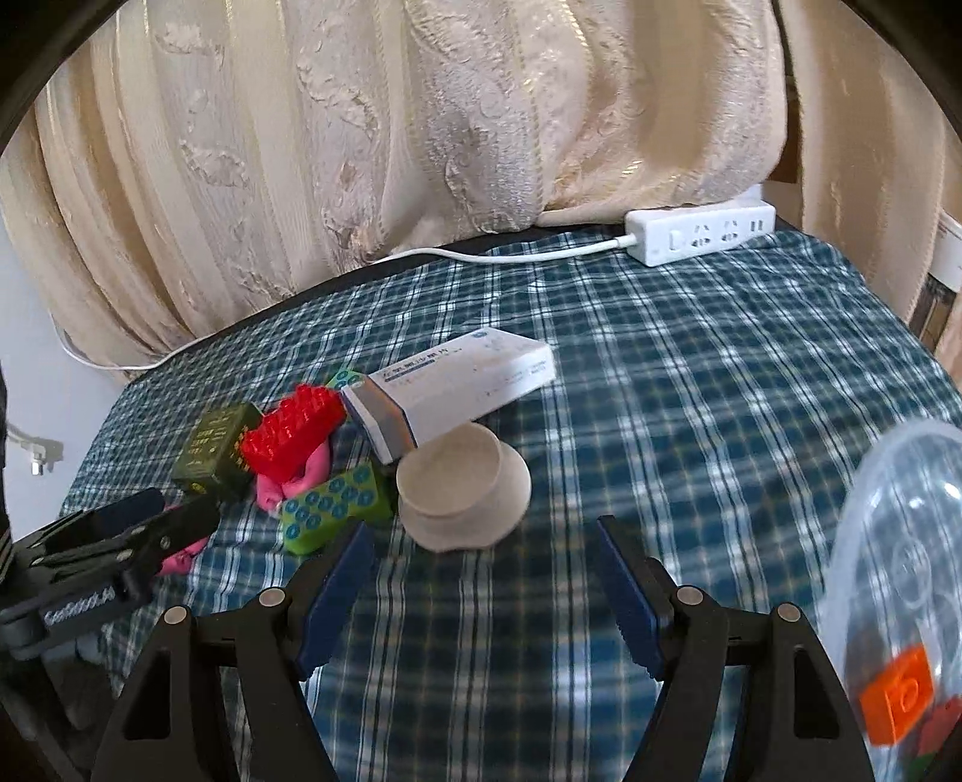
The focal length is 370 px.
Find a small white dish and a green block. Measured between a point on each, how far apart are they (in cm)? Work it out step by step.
Small white dish: at (466, 484), depth ≈ 15.3 cm
Green block: at (312, 517), depth ≈ 16.9 cm
Offset across the image ≈ 8.2 cm
Depth offset = 16.9 - 15.3 = 1.6 cm
Straight-line distance = √(offset across the image² + depth offset²) = √(8.2² + 1.6²) = 8.4 cm
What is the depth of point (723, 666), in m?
0.05
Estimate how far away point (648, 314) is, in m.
0.23
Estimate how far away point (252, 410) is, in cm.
22.7
